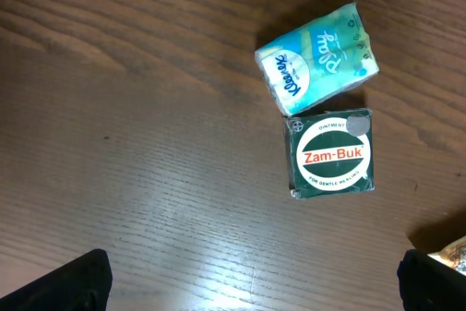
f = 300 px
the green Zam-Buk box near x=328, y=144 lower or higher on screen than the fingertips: higher
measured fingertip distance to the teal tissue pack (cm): 15.4
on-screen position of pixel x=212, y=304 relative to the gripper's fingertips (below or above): below
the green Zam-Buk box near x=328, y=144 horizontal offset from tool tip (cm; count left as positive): -5.7
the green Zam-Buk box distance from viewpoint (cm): 22.3
